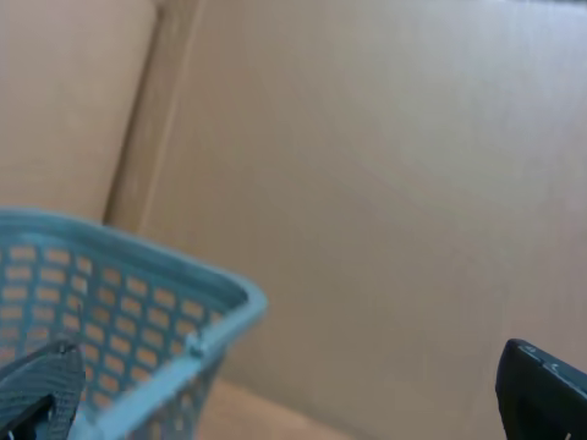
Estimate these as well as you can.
What's the distance to point (36,329) from the camera position in inches? Roughly 17.3 inches
Quick one: depth of point (412,335) in inches? Roughly 26.2 inches
How much distance separates the camera from point (428,335) in inches? Roughly 25.9 inches
farther from camera: point (25,209) than point (243,194)? (yes/no) No
How far is point (300,248) from where the picture was taken in inches? Roughly 28.0 inches
Estimate the real-world distance between point (25,209) and point (428,335). Measure in inches. Roughly 23.5 inches
Say the depth of point (577,36). Measure in inches. Roughly 23.0 inches
In the actual world, point (300,248) is how far from point (243,194) in inches? Roughly 5.7 inches
